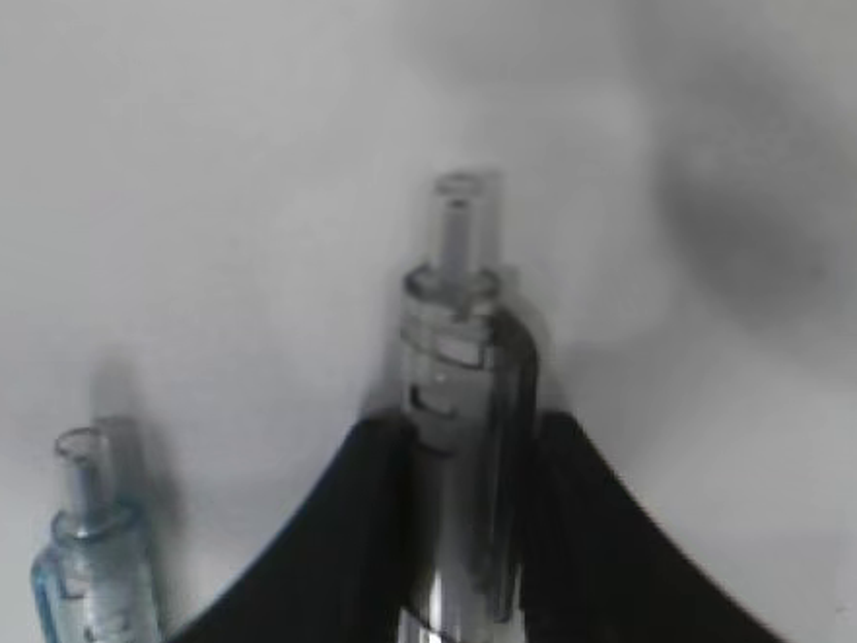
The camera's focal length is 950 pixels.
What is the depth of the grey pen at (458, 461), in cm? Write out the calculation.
Actual span ≈ 1.3 cm
Opposite edges: (415, 460), (522, 463)
Span in the image = √((522 − 415)² + (463 − 460)²) = 107 px
Depth = focal length × actual span ÷ span in the image = 950 × 1.3 ÷ 107 = 11.5 cm
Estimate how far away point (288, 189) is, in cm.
10.7
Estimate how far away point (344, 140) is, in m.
0.10
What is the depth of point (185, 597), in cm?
12.9
